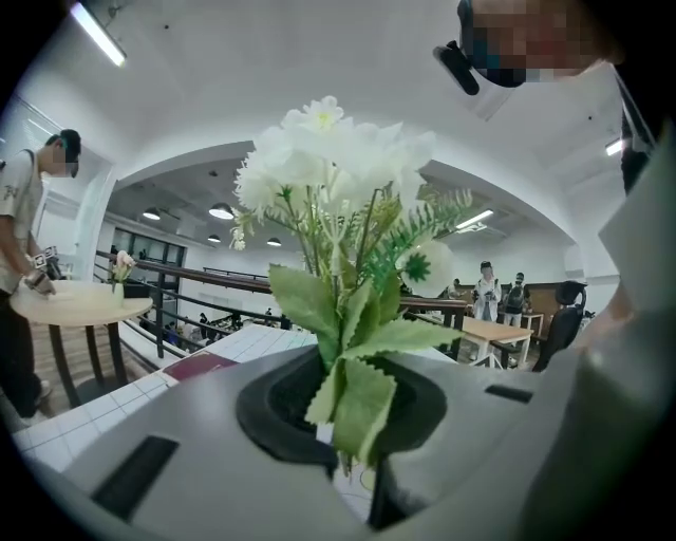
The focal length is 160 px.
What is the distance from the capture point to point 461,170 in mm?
1103

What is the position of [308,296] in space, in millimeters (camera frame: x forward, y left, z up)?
(90, 16, -16)

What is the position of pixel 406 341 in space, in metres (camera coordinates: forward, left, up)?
(0.080, -0.038, -0.041)

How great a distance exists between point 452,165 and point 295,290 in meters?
1.732

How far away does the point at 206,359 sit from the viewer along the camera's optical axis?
1.048 feet

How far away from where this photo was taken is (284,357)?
84mm

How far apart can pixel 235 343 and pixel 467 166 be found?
2.163m

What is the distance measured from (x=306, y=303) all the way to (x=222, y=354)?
0.573 m

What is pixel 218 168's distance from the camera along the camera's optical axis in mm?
2454

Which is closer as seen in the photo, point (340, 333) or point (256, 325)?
point (340, 333)

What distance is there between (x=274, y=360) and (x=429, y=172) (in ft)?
5.742

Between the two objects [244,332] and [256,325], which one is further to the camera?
[256,325]

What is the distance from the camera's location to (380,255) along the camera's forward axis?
101 mm

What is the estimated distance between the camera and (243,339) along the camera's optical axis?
1.928 feet

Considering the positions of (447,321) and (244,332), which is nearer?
(244,332)

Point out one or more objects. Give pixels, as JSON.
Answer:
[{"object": "flowers", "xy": [339, 157]}]

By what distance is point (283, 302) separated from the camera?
0.086 meters

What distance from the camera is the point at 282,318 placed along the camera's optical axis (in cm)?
99.8
